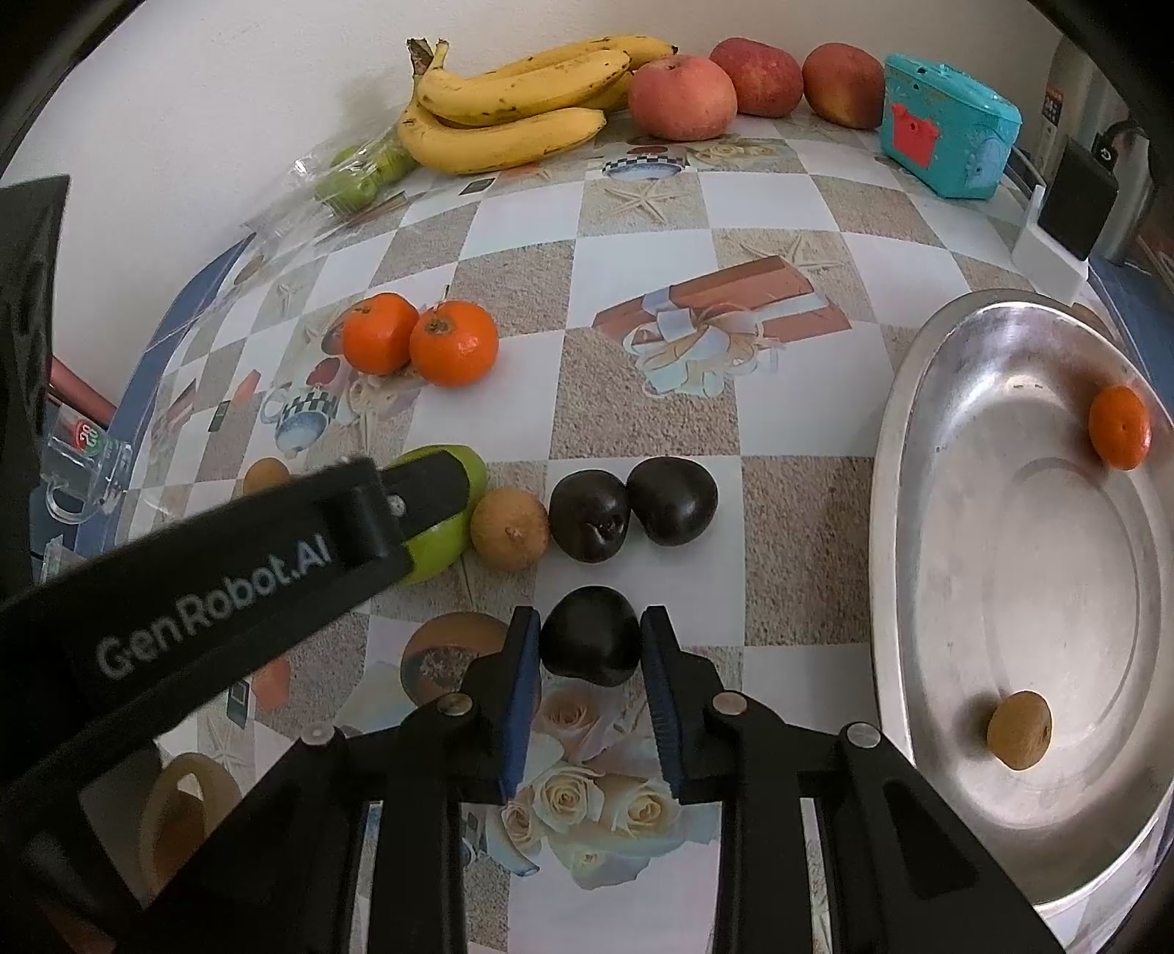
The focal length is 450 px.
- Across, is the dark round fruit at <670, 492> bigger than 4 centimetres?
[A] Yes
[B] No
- B
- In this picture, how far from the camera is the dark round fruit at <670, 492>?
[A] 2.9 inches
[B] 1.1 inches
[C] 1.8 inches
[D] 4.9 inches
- D
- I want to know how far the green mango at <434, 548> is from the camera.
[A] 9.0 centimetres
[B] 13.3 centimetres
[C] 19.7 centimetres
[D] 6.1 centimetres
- B
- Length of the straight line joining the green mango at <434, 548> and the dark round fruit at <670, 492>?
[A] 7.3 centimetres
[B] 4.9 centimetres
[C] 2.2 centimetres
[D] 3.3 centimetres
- A
